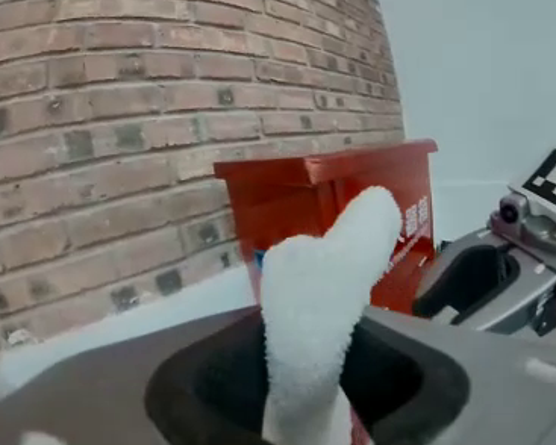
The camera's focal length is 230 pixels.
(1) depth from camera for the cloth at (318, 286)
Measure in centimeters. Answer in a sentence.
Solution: The depth of the cloth at (318, 286) is 7.3 centimeters.
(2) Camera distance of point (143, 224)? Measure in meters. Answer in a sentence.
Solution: Looking through the camera, point (143, 224) is about 0.347 meters away.
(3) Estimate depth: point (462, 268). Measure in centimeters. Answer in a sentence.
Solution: Point (462, 268) appears at a camera distance of 17.5 centimeters.
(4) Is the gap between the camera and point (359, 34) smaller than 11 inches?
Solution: No
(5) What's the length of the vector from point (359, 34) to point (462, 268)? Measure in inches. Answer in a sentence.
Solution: Point (359, 34) and point (462, 268) sit about 33.5 inches from each other.
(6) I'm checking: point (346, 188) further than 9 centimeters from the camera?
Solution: Yes
